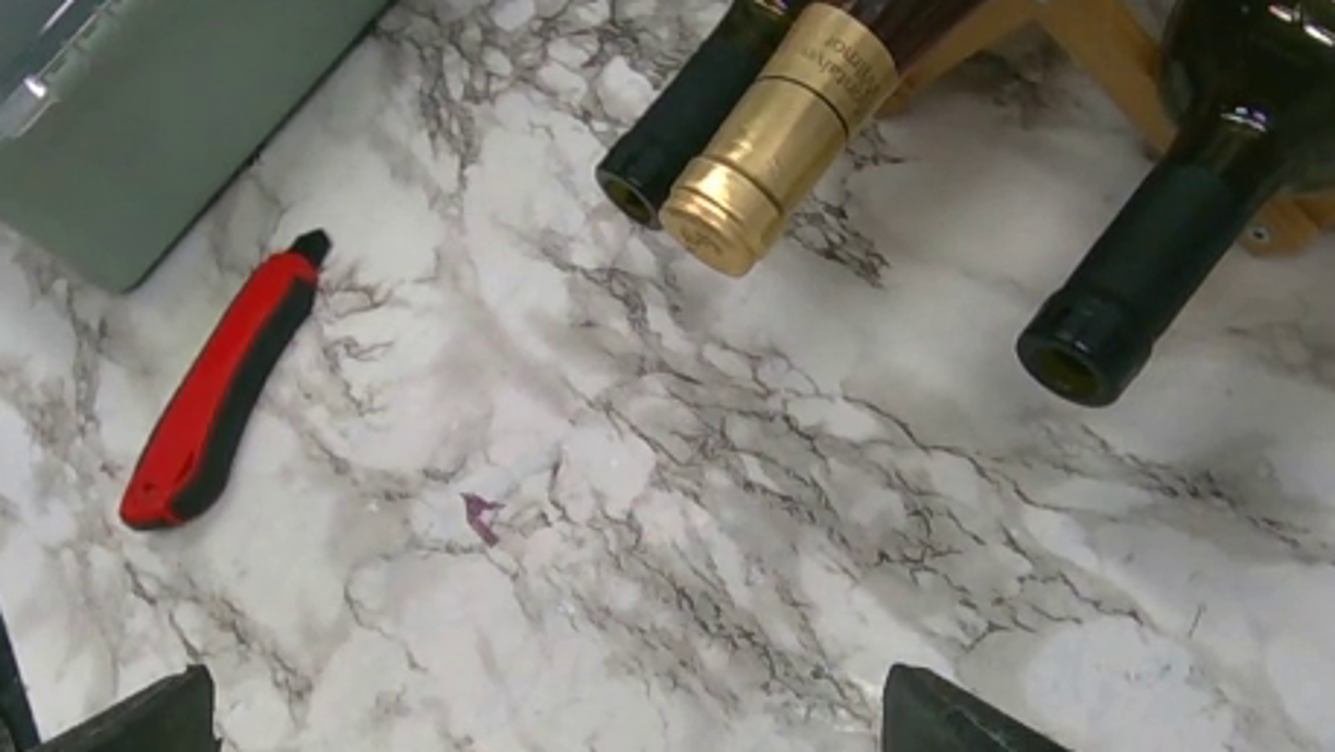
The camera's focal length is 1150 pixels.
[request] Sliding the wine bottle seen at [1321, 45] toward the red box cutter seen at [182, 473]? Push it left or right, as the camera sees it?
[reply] left
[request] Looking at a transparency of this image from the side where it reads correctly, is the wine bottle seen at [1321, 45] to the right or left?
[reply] right
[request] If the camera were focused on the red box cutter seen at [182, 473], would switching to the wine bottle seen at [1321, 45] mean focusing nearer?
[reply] yes
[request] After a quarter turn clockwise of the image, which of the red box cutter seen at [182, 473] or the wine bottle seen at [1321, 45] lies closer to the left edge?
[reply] the red box cutter
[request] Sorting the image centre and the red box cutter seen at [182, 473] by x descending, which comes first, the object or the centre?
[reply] the centre
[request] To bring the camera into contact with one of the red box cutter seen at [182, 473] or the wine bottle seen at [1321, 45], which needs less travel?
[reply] the wine bottle
